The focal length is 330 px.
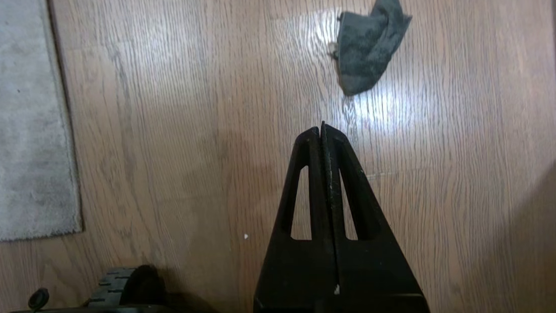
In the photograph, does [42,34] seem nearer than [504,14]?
No

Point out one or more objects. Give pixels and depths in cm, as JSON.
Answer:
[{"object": "cloth", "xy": [369, 43], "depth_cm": 50.0}]

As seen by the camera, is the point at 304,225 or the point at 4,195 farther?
the point at 4,195

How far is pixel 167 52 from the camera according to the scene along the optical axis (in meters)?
0.587

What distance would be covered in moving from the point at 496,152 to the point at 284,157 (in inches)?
14.92

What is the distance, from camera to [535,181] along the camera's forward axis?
552 mm

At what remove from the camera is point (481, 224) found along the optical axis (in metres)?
0.567

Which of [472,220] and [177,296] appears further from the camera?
[177,296]

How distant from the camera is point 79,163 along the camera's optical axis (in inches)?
24.47

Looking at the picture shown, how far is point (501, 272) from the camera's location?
0.571 meters

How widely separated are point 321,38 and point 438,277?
48.1 centimetres

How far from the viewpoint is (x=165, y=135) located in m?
0.601

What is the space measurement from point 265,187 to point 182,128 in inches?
7.27

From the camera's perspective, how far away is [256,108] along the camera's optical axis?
581 millimetres

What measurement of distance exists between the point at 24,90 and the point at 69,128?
105 mm

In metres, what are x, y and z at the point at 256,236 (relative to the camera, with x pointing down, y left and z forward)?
(0.145, 0.042, 0.602)

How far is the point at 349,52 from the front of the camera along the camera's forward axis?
51.1 cm

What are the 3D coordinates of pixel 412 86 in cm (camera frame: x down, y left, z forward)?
(-12.3, -23.5, 55.6)
